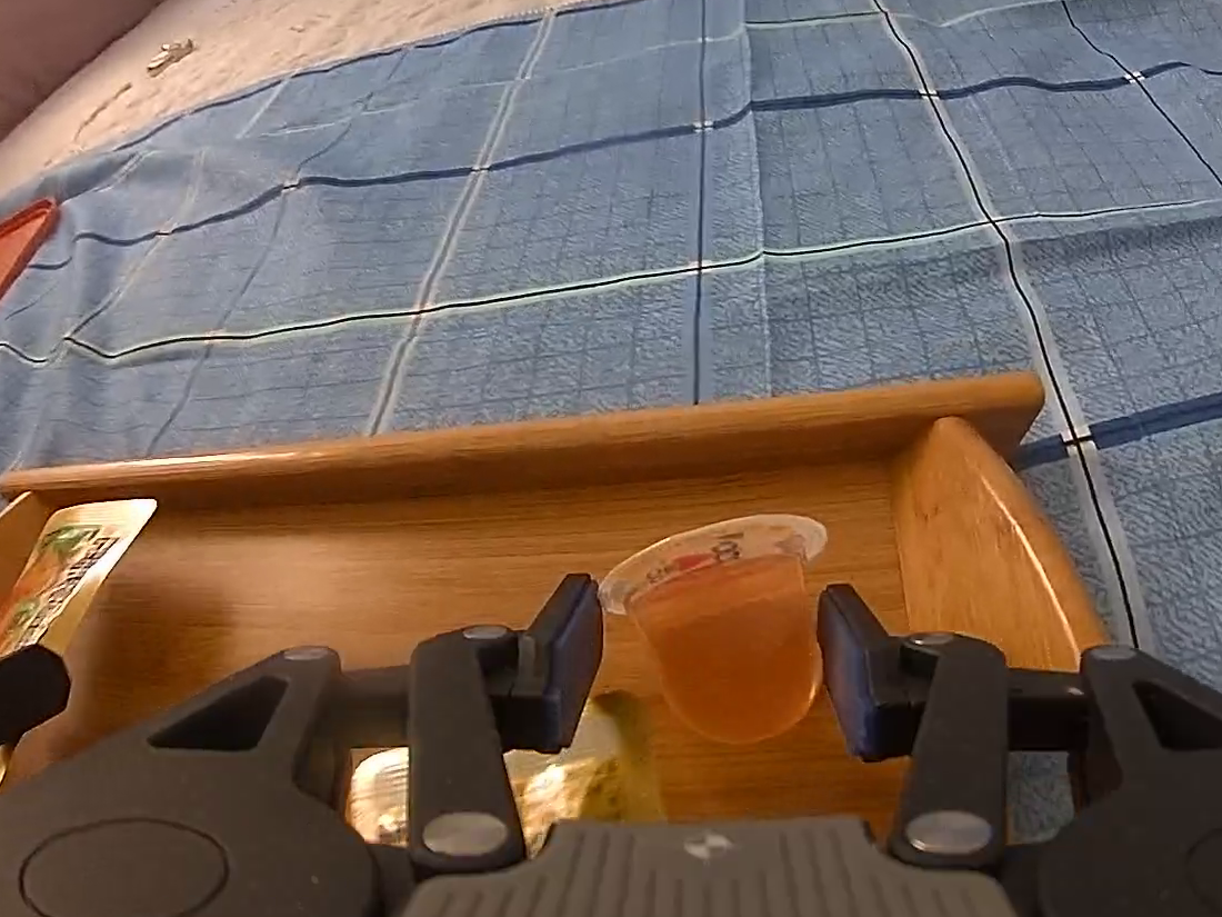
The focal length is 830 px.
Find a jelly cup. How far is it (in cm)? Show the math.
Location: (717, 598)
Endpoints: (713, 524), (713, 738)
Span in the image = 738 - 524 = 214 px
Physical span ≈ 3.7 cm
Distance from the camera = focal length * physical span / span in the image = 830 * 3.7 / 214 = 14.4 cm
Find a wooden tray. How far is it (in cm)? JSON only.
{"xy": [364, 548], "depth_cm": 21.6}
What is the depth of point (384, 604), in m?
0.203
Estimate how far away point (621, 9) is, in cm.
50.2
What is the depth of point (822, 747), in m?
0.163
